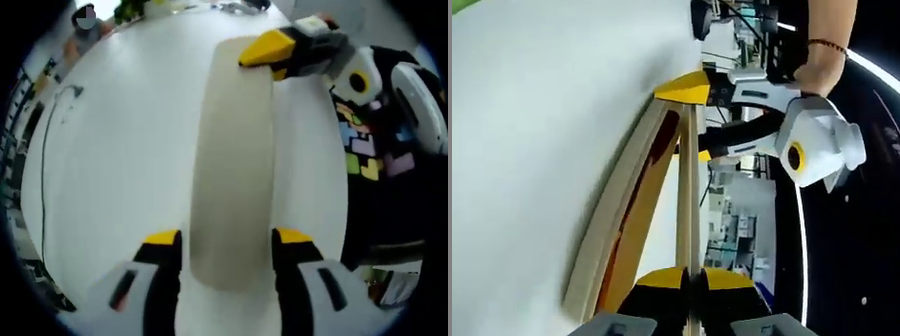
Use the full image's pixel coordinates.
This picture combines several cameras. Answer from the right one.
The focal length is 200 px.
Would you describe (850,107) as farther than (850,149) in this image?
Yes

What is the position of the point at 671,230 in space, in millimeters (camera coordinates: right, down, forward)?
(-9, 104, 324)

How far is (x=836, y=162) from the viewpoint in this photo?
13.9cm

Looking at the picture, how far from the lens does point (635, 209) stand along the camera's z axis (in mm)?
149

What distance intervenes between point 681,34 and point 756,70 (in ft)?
0.609

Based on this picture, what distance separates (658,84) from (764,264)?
5524 millimetres

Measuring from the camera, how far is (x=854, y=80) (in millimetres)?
1958

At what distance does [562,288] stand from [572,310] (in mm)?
15

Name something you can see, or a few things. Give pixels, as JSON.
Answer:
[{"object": "open wooden cutlery case", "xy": [627, 219]}]

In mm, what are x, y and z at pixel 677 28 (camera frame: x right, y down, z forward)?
(-3, -210, 252)

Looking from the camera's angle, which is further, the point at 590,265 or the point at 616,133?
the point at 616,133

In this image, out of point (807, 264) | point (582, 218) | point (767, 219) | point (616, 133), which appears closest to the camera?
point (582, 218)

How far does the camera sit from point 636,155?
0.151 m

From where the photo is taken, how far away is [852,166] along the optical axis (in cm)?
13.6

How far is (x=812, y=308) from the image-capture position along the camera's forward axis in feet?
7.542

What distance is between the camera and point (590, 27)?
0.097 m

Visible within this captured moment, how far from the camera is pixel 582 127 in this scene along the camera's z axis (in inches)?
4.41

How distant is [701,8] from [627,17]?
0.264m
